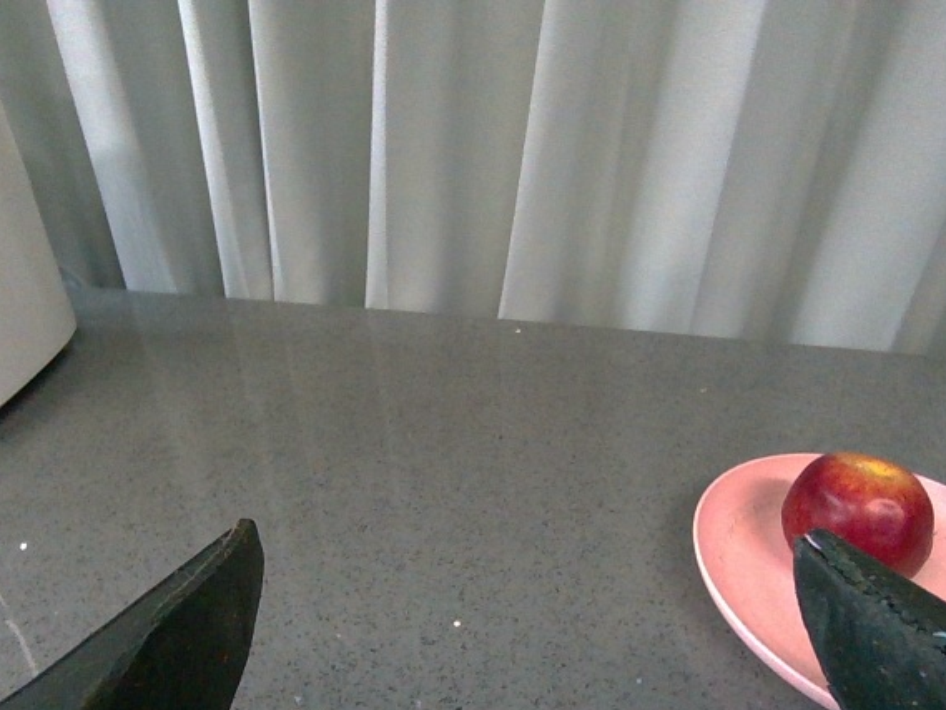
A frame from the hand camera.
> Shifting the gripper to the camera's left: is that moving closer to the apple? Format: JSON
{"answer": "no"}
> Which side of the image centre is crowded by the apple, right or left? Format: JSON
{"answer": "right"}
